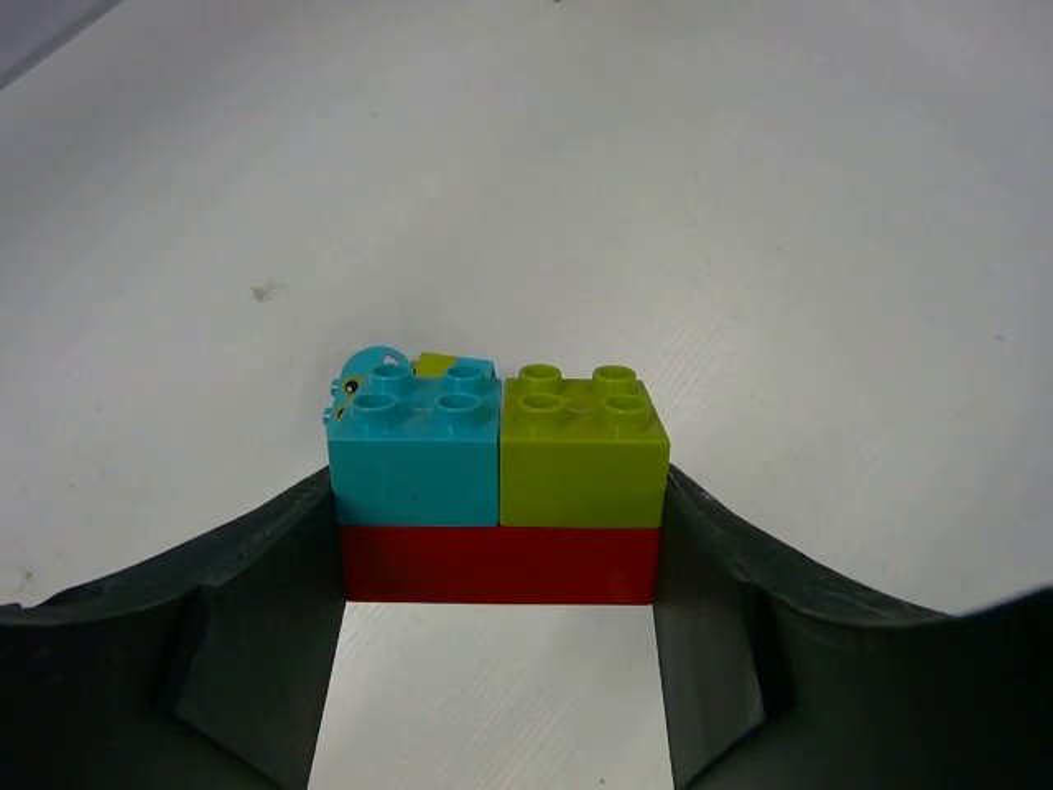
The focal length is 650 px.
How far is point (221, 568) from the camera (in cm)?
8.5
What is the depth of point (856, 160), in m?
0.394
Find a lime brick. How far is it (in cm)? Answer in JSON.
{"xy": [583, 440], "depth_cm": 11.7}
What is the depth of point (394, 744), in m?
0.298
